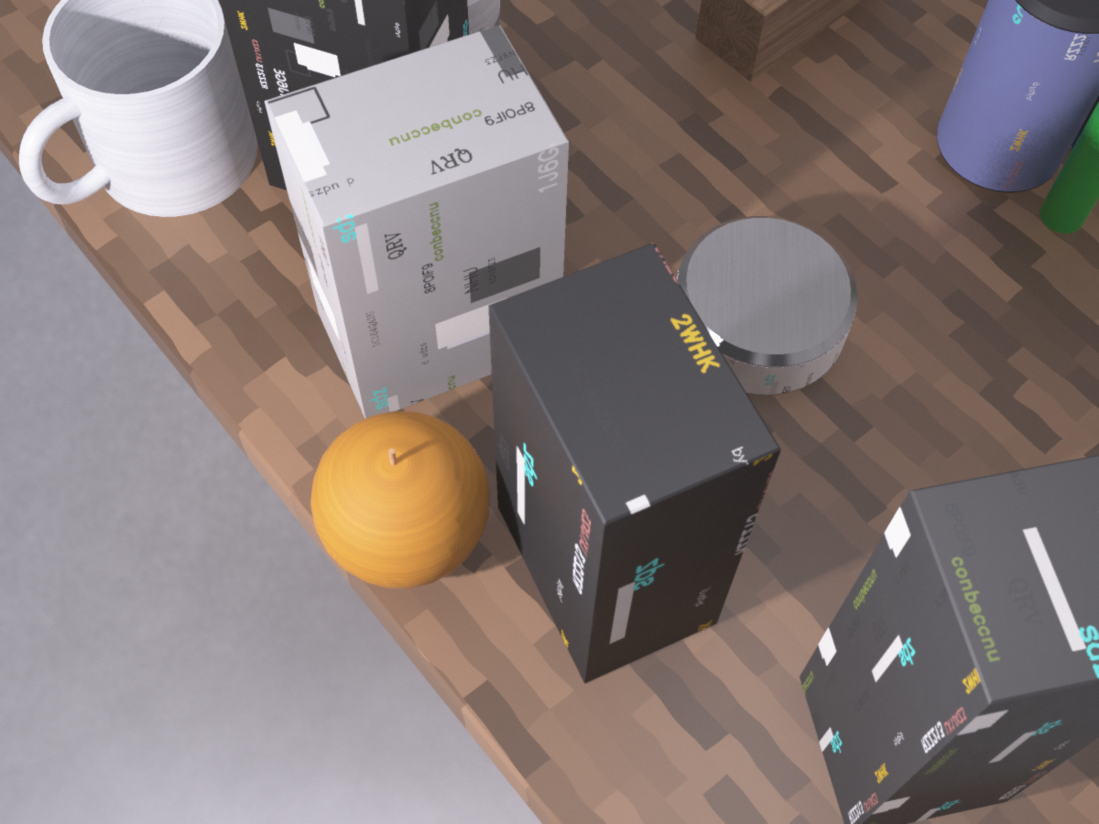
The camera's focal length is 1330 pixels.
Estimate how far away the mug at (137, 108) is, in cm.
64.2
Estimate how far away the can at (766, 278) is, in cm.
63.9
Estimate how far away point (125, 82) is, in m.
0.69
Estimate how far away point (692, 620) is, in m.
0.56
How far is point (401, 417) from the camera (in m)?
0.56
